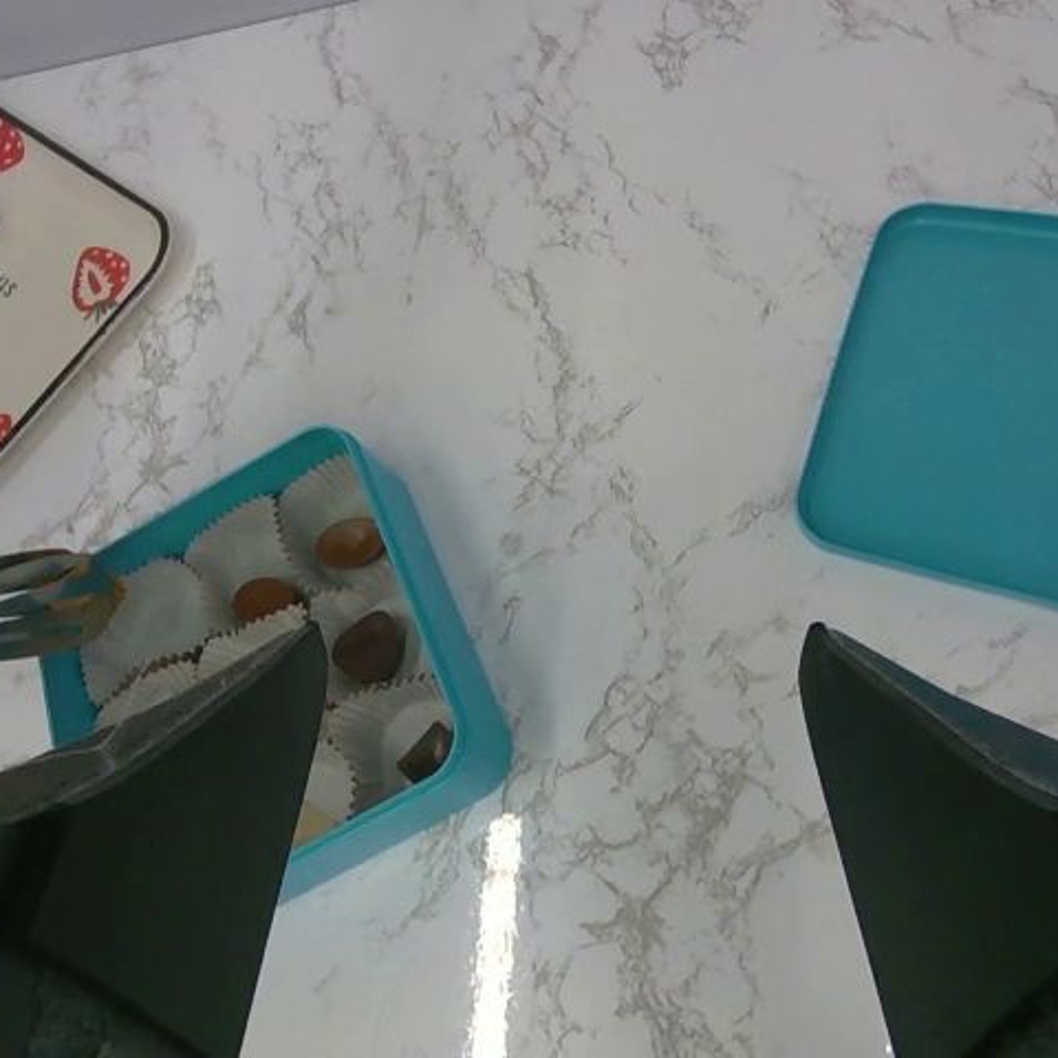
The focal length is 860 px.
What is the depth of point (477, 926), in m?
0.366
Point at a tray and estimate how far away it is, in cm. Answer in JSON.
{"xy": [1050, 419], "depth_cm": 37.5}
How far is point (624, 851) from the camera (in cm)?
36.1
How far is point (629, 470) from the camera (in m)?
0.423
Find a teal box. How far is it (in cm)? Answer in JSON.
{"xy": [481, 750], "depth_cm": 35.1}
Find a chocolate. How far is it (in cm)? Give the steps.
Location: (369, 651)
Edge pixels: (348, 675), (399, 624)
Size in pixels = √((399 - 348)² + (675 - 624)²) = 72 px
Physical size ≈ 3.4 cm
Distance = focal length · physical size / size in pixels = 860 · 3.4 / 72 = 40.6 cm
